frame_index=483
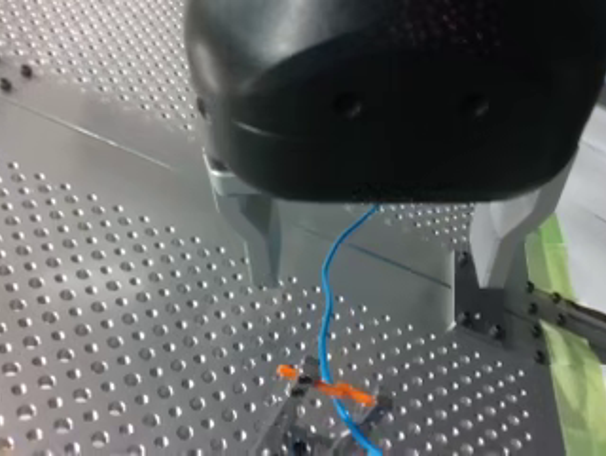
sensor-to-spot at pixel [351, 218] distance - 53 centimetres
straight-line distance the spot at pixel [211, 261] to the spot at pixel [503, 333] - 25 centimetres
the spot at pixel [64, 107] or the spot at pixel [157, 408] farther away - the spot at pixel [64, 107]
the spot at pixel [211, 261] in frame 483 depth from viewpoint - 43 centimetres
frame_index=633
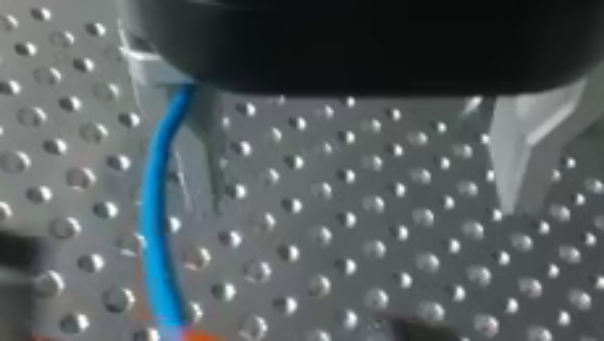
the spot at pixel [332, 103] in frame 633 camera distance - 31 centimetres
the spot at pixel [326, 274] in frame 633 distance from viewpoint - 26 centimetres
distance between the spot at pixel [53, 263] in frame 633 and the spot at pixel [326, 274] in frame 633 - 8 centimetres
